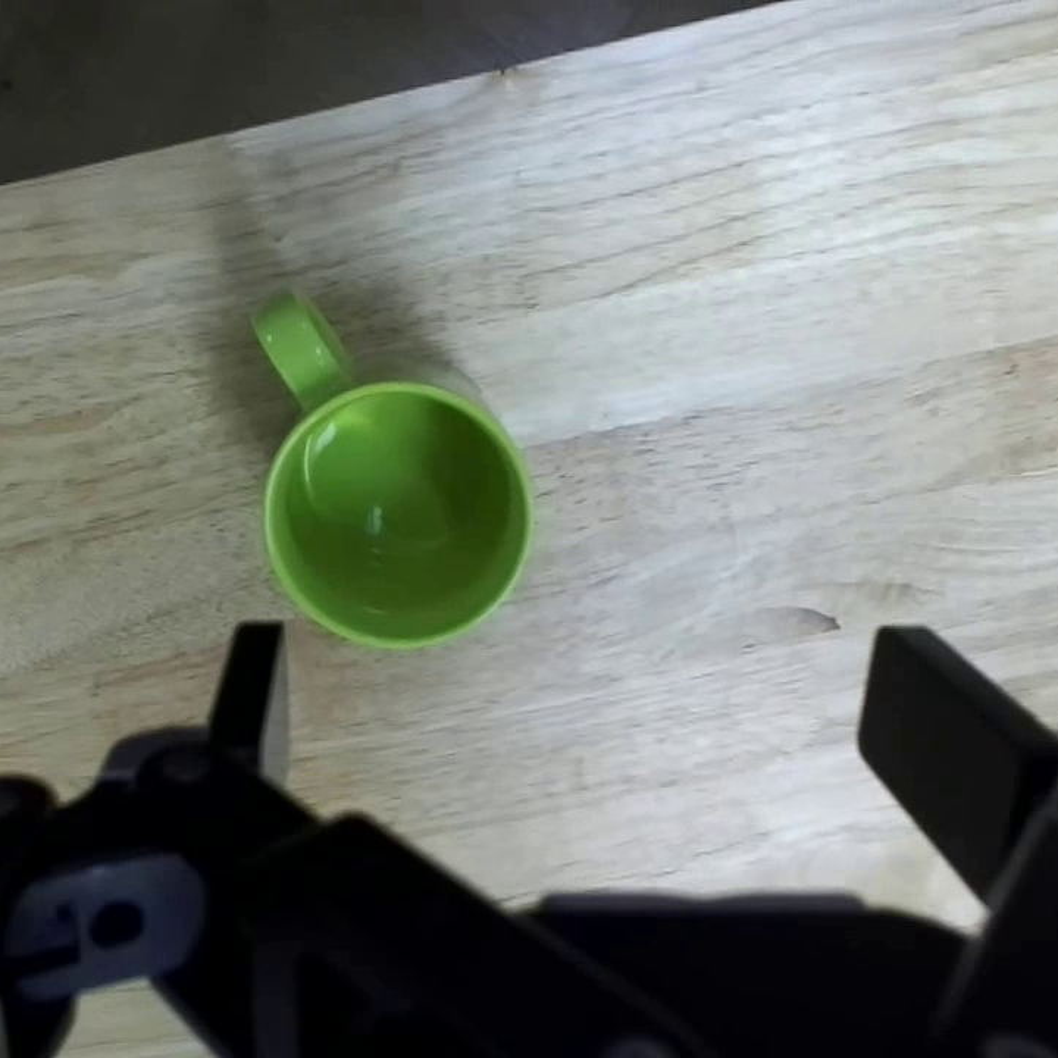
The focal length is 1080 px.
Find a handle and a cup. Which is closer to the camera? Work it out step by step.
Handle: pixel (299, 340), depth ≈ 33.9 cm
Cup: pixel (397, 497), depth ≈ 42.0 cm
Comparison: 33.9 < 42.0
Answer: handle
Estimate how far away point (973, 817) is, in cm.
13.2
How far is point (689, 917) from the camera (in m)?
0.096
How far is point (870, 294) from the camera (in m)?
0.408
